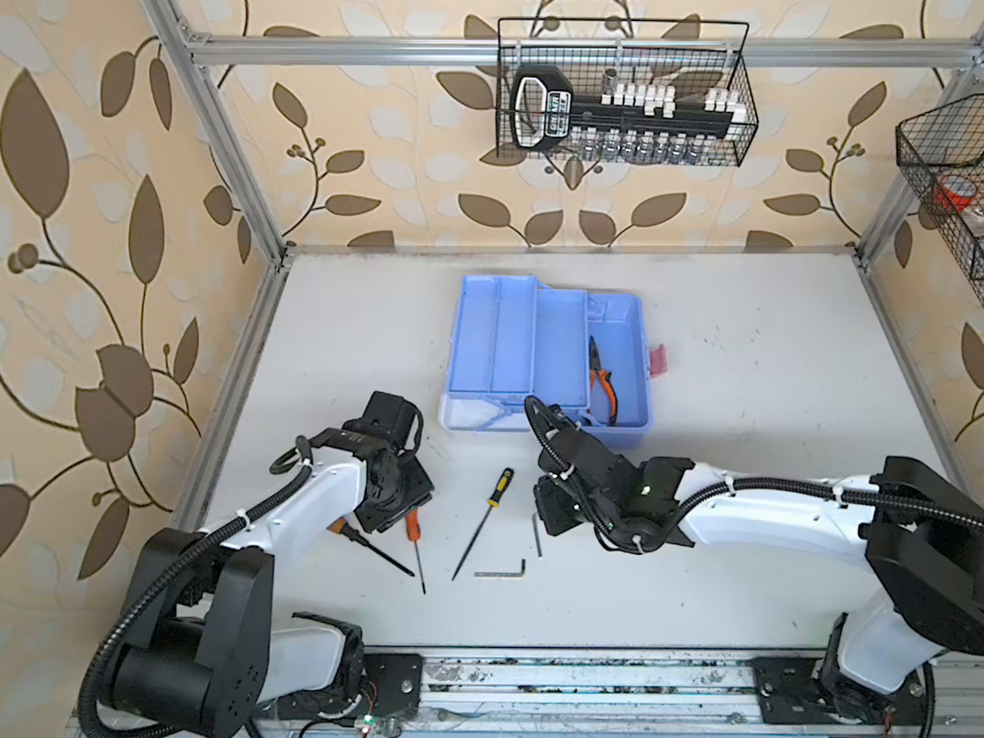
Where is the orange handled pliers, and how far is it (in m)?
(597, 374), 1.032 m
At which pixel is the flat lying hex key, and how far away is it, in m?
(521, 573), 0.842 m
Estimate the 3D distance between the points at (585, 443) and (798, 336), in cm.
61.9
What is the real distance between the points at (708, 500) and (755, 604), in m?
0.365
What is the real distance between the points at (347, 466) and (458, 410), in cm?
40.4
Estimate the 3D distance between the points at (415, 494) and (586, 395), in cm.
27.7
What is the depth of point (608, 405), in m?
1.005
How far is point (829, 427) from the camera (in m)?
0.985
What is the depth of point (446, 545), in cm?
87.3
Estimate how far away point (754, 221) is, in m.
1.215
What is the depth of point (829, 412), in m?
1.007
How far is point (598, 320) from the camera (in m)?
1.112
